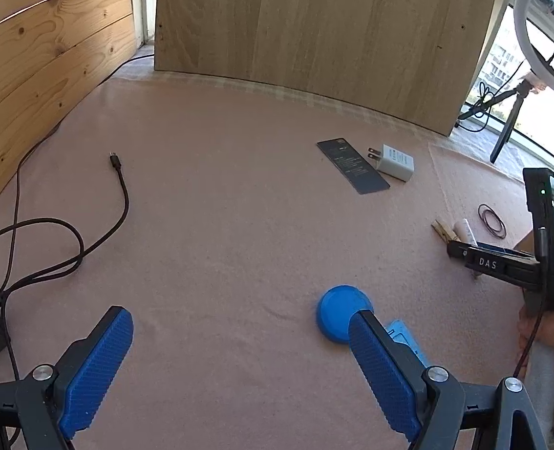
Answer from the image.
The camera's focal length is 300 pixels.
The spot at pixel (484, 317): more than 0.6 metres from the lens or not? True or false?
false

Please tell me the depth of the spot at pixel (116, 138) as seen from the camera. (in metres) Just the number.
0.328

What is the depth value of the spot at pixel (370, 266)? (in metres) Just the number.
0.284

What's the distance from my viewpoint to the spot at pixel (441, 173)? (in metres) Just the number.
0.407

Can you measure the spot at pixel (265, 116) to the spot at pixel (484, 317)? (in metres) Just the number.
0.382

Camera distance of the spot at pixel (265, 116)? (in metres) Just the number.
0.402

